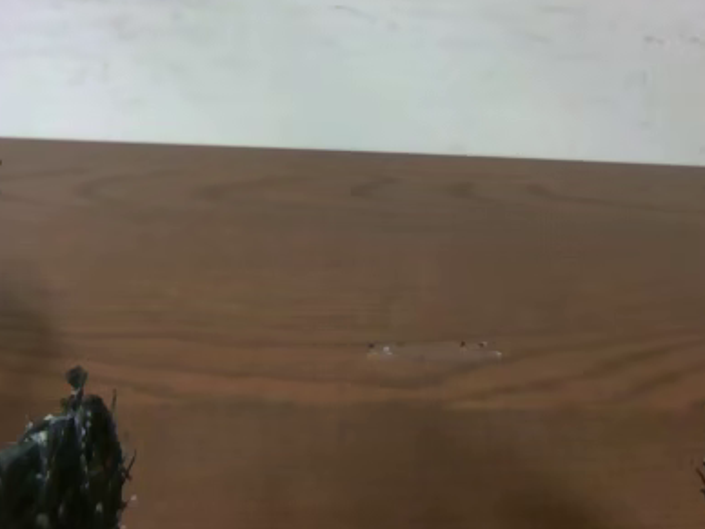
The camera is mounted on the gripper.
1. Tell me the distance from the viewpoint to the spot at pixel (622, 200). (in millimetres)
Its depth is about 519 millimetres.
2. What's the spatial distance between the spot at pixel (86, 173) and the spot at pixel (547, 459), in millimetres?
My estimate is 476 millimetres.
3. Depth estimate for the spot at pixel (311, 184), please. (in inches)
21.5 inches, roughly.
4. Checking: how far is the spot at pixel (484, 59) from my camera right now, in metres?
That's 0.540 metres.
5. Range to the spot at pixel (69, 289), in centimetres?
Around 41.6 centimetres.
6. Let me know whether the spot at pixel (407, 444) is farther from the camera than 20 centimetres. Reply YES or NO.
YES
